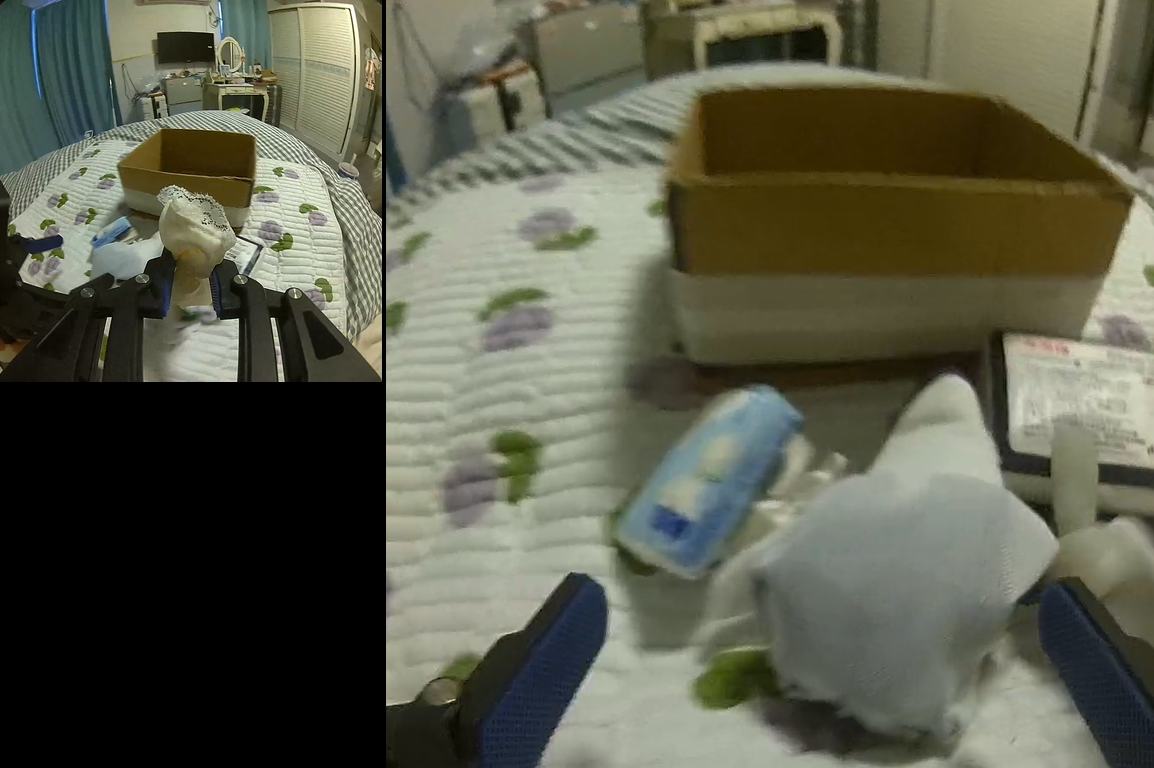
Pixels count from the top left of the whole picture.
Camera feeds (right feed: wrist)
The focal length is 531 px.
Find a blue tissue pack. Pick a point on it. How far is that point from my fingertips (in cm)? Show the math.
Where the fingertips would meet: at (820, 569), depth ≈ 13.1 cm
Blue tissue pack: at (711, 490), depth ≈ 17.4 cm
Ahead = object depth − fingertip depth = 17.4 − 13.1 = 4.3 cm
Right of the fingertips ≈ -3.6 cm
Down from the fingertips ≈ -1.5 cm
Total distance = √(ahead² + right² + down²) = √(4.3² + (-3.6)² + (-1.5)²) = 5.8 cm
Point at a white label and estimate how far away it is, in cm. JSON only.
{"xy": [1109, 404], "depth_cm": 18.9}
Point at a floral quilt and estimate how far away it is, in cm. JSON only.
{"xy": [399, 456], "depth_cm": 23.1}
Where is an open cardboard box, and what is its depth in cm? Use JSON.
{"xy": [887, 198], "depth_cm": 18.8}
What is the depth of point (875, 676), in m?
0.122
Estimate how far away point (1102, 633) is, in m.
0.083
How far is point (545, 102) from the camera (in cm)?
134.5
